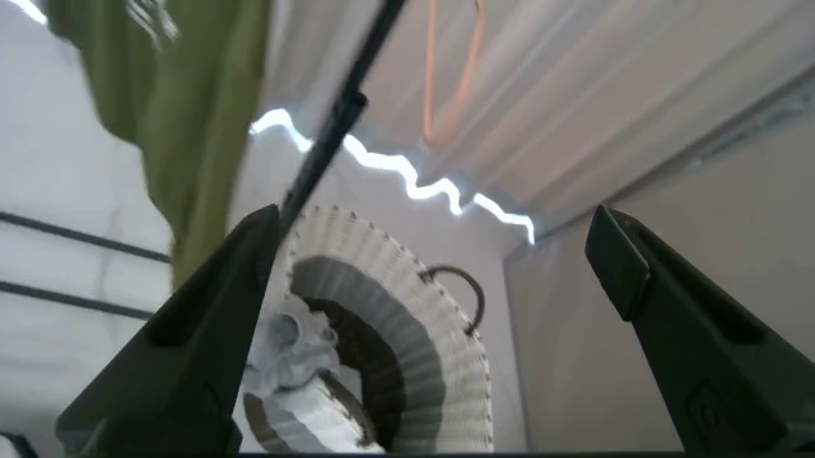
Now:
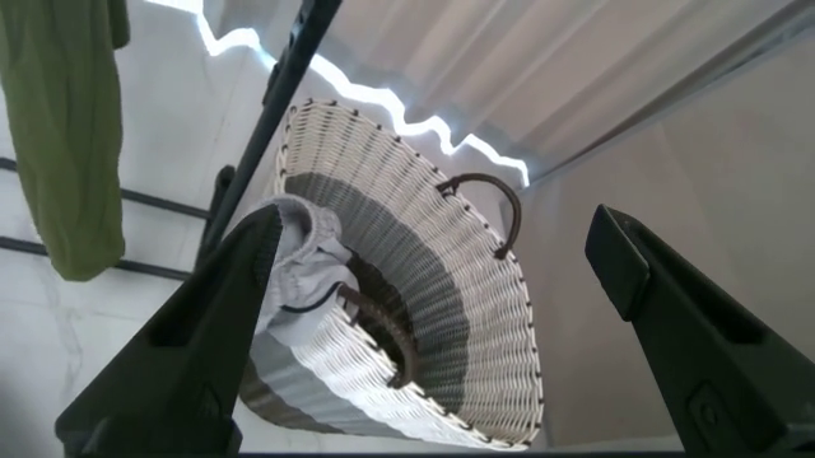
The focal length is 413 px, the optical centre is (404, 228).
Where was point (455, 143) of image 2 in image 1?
[463, 203]
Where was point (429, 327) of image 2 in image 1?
[417, 385]
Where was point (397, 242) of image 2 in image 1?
[391, 312]
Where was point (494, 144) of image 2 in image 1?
[501, 203]
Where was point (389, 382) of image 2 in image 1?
[357, 441]
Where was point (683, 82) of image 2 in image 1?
[673, 158]
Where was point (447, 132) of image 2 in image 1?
[456, 194]
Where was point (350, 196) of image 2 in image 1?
[352, 273]
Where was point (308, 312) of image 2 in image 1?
[300, 388]
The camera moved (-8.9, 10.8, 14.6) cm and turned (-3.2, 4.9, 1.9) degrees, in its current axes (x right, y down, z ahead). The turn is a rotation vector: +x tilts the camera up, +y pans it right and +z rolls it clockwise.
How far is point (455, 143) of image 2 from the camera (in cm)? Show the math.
Same point in image 1: (463, 203)
Lens distortion: small
With the camera's turn undone = (463, 203) rotated by (3.2, -4.9, -1.9) degrees = (426, 179)
Parallax in y = 179 - 143 = 36 px
Pixels from centre = 179 - 228 = -49 px
Depth = (focal length * move down - pixels from centre * move ahead) / parallax = (413 * 10.8 - (-49) * 14.6) / 36 = (4460.4 - (-715.4)) / 36 = 5175.8 / 36 = 143.8 cm
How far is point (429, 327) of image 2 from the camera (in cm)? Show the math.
Same point in image 1: (417, 385)
Lens distortion: small
With the camera's turn undone = (417, 385) rotated by (3.2, -4.9, -1.9) degrees = (386, 359)
Parallax in x = 386 - 429 = -43 px
Pixels from centre = 386 - 404 = -18 px
Depth = (focal length * move right - pixels from centre * move ahead) / parallax = (413 * (-8.9) - (-18) * 14.6) / (-43) = (-3675.7 - (-262.8)) / (-43) = -3412.9 / (-43) = 79.4 cm
